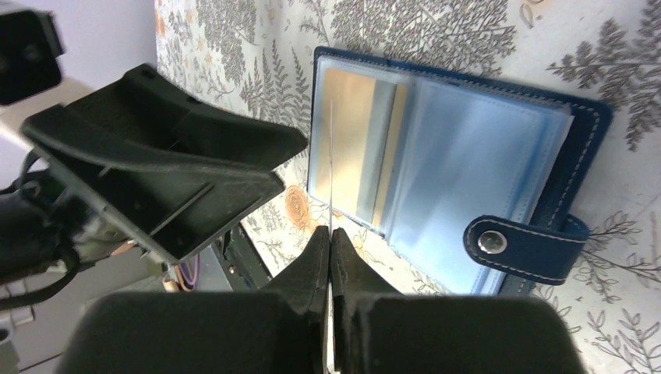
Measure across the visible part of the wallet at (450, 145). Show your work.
Actual span ≈ 10.1 cm
Opposite edges: (425, 273), (465, 74)
Span in pixels = √((465 - 425)² + (273 - 74)²) = 203 px
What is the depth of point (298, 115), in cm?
26.7
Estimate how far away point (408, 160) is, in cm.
17.6
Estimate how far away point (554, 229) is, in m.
0.130
